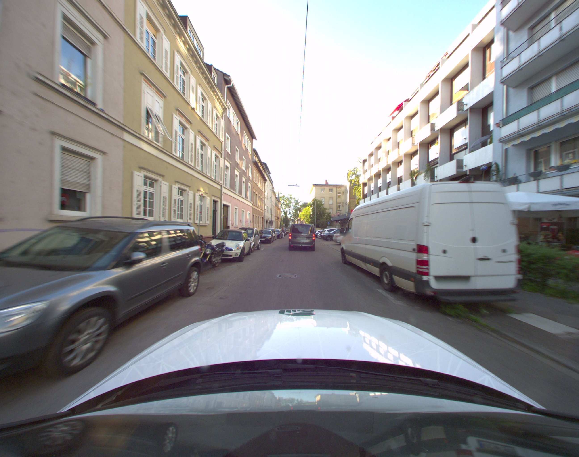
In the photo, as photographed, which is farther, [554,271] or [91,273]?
[554,271]

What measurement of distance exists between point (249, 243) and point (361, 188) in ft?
163

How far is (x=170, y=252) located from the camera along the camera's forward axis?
405cm

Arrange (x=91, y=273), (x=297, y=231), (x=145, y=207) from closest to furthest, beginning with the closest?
(x=91, y=273) < (x=145, y=207) < (x=297, y=231)

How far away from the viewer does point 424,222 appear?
417 centimetres

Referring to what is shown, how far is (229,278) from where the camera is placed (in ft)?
21.6

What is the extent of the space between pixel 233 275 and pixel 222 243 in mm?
2243

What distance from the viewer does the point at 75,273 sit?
2521 millimetres

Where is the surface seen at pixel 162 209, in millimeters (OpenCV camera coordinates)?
(-6051, -796, 9990)

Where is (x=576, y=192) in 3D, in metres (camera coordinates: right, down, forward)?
(10.07, -1.23, 7.70)

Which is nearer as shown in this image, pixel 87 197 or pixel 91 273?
pixel 91 273

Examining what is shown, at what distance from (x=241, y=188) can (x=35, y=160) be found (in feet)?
64.1

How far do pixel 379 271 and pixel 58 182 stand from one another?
29.0ft

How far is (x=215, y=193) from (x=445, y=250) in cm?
1567

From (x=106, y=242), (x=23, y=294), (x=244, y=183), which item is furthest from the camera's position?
(x=244, y=183)

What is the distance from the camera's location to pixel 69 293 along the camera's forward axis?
2.25m

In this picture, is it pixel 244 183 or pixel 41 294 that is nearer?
pixel 41 294

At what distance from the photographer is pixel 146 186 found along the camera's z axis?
9.18m

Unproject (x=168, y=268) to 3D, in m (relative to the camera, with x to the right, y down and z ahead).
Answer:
(-2.23, 0.72, 3.87)

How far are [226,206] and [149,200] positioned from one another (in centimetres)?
1091

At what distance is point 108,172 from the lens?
711cm

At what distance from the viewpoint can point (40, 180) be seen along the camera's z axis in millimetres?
5239

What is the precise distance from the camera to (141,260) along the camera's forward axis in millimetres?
3221
